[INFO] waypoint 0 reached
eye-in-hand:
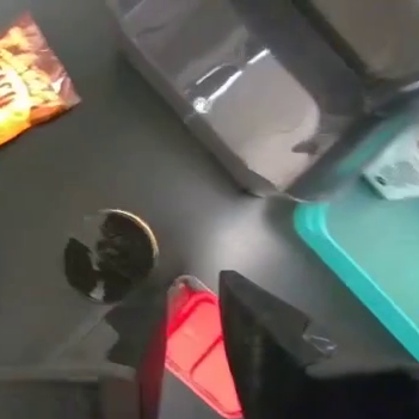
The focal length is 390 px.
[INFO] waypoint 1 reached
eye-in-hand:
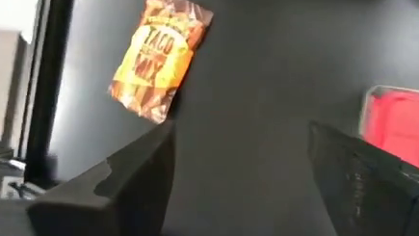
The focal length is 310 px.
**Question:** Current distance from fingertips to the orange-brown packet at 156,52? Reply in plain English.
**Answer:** Distance from the fingertips to the orange-brown packet at 156,52: 21.4 centimetres.

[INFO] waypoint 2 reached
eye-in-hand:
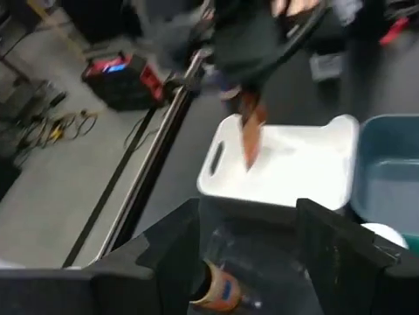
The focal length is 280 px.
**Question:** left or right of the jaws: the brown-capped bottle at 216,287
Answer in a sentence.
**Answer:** From the hand's current position, the brown-capped bottle at 216,287 is to the left.

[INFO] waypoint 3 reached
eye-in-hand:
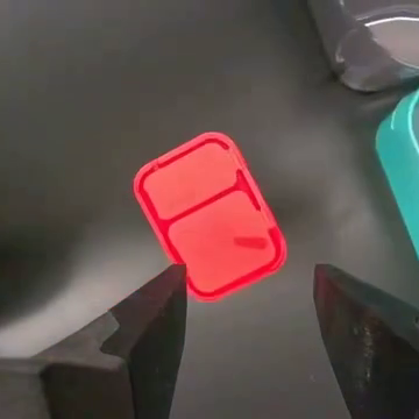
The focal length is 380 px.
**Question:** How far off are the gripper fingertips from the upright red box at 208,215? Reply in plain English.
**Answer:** Distance from the fingertips to the upright red box at 208,215: 5.4 centimetres.

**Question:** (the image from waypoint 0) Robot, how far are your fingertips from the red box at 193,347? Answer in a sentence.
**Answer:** The distance separating the red box at 193,347 from the fingertips is 11.8 centimetres.

